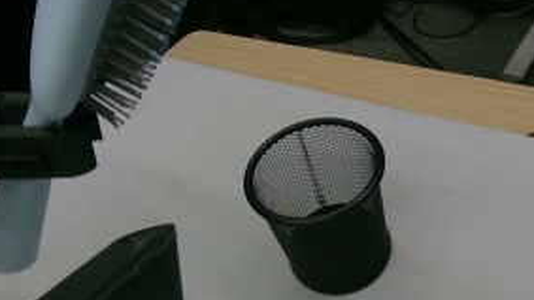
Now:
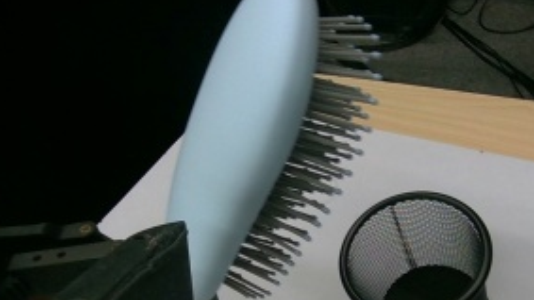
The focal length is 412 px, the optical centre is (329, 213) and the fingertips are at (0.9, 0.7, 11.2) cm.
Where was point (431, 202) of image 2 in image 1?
[336, 129]
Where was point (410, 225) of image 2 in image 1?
[318, 155]
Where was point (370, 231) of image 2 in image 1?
[278, 155]
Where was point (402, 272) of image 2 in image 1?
[312, 209]
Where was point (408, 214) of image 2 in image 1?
[316, 142]
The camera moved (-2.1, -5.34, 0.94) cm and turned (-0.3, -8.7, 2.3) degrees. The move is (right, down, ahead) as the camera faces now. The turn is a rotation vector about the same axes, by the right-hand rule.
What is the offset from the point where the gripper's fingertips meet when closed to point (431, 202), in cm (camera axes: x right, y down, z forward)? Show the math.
In image 1: (336, 129)
Lens distortion: small
Corrected for the turn = (336, 129) rotated by (0.3, 8.7, -2.3) degrees = (396, 124)
Shift in y = 124 − 202 = -78 px
Pixels from centre = 124 − 213 = -89 px
Depth = (focal length × move down − pixels from centre × move ahead) ÷ shift = (412 × (-5.34) − (-89) × 0.94) ÷ (-78) = (-2200.08 − (-83.66)) ÷ (-78) = -2116.42 ÷ (-78) = 27.1 cm
Right of the camera = (x − centre x) × depth ÷ focal length = (431 − 329) × 27.1 ÷ 412 = 6.7 cm
Down from the camera = (y − centre y) × depth ÷ focal length = (202 − 213) × 27.1 ÷ 412 = -0.7 cm
From the fingertips = (right, down, depth) − fingertips = (6.7, -0.7, 27.1) − (0.9, 0.7, 11.2) = (5.8, -1.4, 15.9) cm
Between the fingers? no
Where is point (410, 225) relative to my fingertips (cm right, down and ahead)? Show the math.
In image 1: (318, 155)
Lens distortion: small
Corrected for the turn = (318, 155) rotated by (0.3, 8.7, -2.3) degrees = (378, 152)
Shift in y = 152 − 225 = -73 px
Pixels from centre = 152 − 213 = -61 px
Depth = (focal length × move down − pixels from centre × move ahead) ÷ shift = (412 × (-5.34) − (-61) × 0.94) ÷ (-73) = (-2200.08 − (-57.34)) ÷ (-73) = -2142.74 ÷ (-73) = 29.4 cm
Right of the camera = (x − centre x) × depth ÷ focal length = (410 − 329) × 29.4 ÷ 412 = 5.8 cm
Down from the camera = (y − centre y) × depth ÷ focal length = (225 − 213) × 29.4 ÷ 412 = 0.9 cm
From the fingertips = (right, down, depth) − fingertips = (5.8, 0.9, 29.4) − (0.9, 0.7, 11.2) = (4.9, 0.2, 18.2) cm
Between the fingers? no
